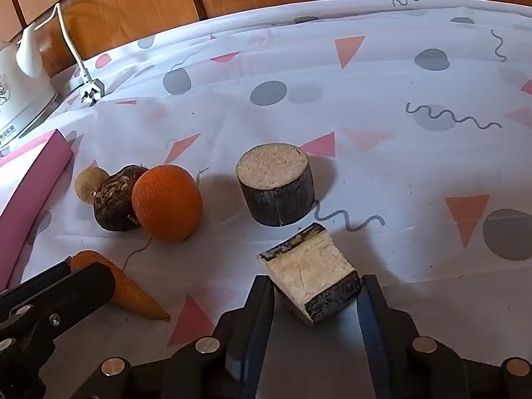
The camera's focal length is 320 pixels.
**which of the patterned tablecloth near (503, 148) and the cut dark-skinned white chunk does the camera see from farther away
Reply in plain English.**
I think the patterned tablecloth.

**Any idea how far the patterned tablecloth is from the cut dark-skinned white chunk near (313, 281)? Reply in plain English.**
14 cm or so.

